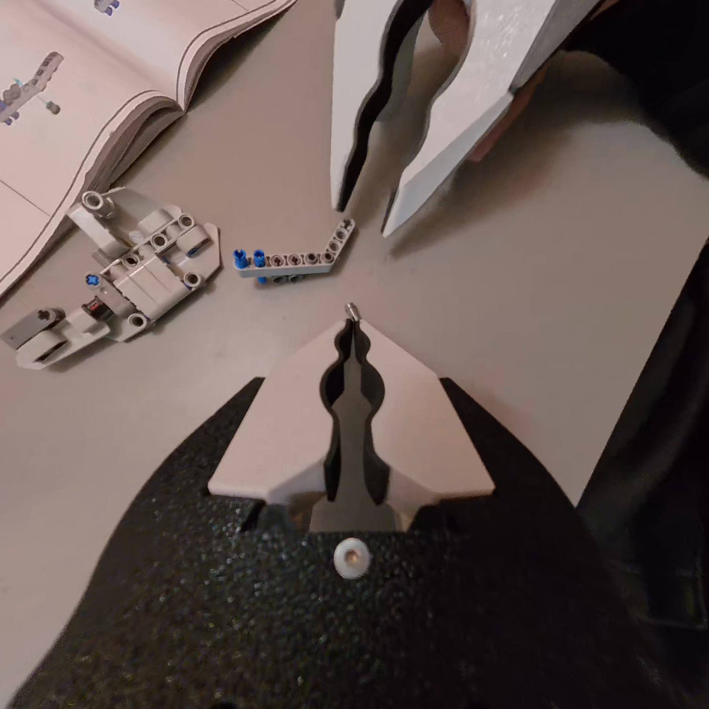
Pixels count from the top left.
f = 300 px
Tell me the distance from the viewpoint to the point at x=334, y=329. I need it in cm. Answer in a sentence.
The point at x=334, y=329 is at a depth of 12.3 centimeters.
Distance of the point at x=476, y=69 from the lens? I need it in cm. Answer in a sentence.
The camera is separated from the point at x=476, y=69 by 10.2 centimeters.
I'd like the distance from the camera to the point at x=303, y=480. I need it in cm. Answer in a sentence.
The camera's distance to the point at x=303, y=480 comes out to 6.7 centimeters.
